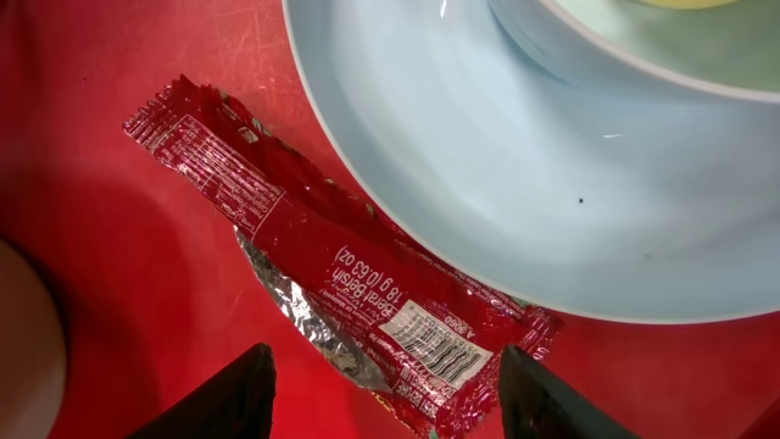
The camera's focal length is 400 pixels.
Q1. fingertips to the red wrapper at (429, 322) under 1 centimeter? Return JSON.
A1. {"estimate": false}

